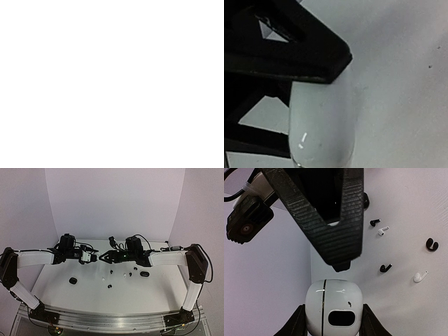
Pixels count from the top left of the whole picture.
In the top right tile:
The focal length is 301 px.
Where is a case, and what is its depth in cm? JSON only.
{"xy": [321, 130], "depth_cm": 8.9}
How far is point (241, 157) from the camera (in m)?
0.467
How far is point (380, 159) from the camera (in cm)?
30.5
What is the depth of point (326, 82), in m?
0.095
